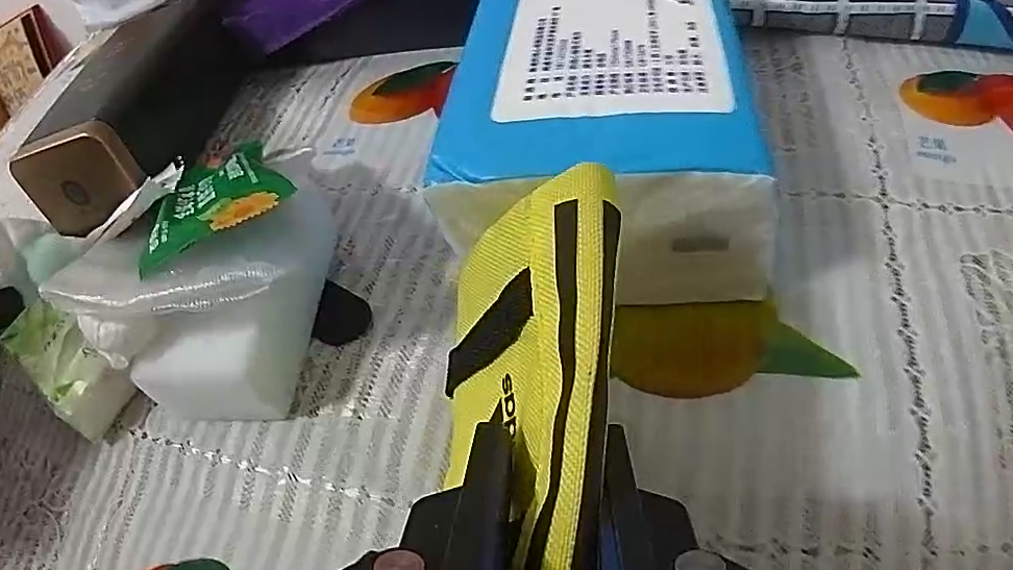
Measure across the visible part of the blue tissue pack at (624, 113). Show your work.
True size ≈ 8.4 cm
Edges: (439, 122), (754, 107)
Apparent size = √((754 − 439)² + (122 − 107)²) = 315 px
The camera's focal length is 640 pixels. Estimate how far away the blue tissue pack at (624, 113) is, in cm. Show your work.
Depth = focal length × true size ÷ apparent size = 640 × 8.4 ÷ 315 = 17.1 cm
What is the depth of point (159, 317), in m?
0.162
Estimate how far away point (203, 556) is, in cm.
16.0
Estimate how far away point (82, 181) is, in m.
0.238
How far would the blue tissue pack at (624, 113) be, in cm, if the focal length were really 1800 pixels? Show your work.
Depth = focal length × true size ÷ apparent size = 1800 × 8.4 ÷ 315 = 48.0 cm
